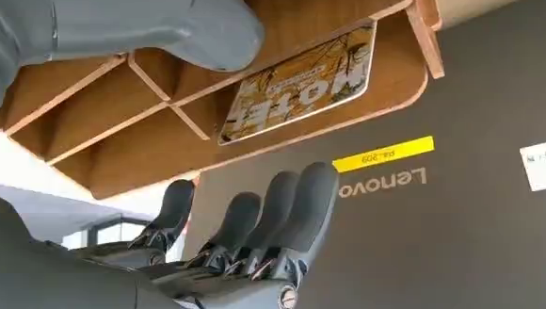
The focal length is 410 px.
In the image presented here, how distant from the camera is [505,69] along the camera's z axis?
0.261 m

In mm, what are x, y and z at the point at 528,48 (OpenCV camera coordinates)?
(158, -65, 259)

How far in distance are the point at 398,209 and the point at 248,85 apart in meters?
0.147

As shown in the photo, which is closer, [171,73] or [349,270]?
[171,73]

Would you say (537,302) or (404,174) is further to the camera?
(404,174)

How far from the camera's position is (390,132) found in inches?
11.31

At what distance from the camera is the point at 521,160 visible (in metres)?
0.226

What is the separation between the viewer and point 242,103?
0.467ft

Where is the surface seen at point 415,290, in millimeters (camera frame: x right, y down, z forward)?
(78, 74, 219)

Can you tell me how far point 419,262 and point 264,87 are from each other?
0.147m

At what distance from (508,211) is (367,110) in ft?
0.410

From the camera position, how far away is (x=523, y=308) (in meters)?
0.187

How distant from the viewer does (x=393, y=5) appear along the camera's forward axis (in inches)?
4.73

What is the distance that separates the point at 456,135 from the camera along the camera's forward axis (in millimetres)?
258

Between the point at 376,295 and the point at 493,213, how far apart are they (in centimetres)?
7.8

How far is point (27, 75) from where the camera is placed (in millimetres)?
205

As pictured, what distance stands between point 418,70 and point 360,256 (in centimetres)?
14.4

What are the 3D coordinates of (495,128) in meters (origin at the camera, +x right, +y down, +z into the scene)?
(0.132, -0.015, 0.245)

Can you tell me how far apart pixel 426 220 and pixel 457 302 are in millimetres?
50

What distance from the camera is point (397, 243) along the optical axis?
0.240 meters

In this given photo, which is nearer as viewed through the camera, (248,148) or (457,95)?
(248,148)
